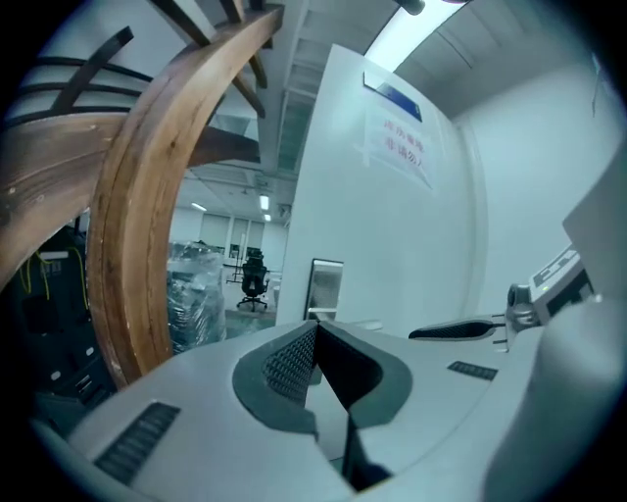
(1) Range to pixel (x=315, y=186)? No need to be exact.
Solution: Roughly 11 inches.
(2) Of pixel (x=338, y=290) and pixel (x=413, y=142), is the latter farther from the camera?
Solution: Yep.
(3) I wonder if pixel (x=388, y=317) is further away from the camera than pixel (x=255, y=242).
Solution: Nope.
